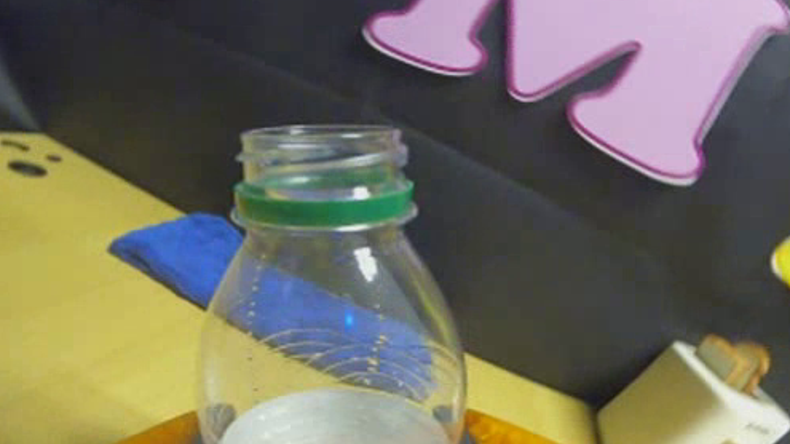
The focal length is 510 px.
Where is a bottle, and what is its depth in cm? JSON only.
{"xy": [332, 355], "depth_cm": 9.7}
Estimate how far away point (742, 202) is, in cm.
41.6
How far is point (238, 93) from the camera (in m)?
0.550
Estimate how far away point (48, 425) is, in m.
0.247
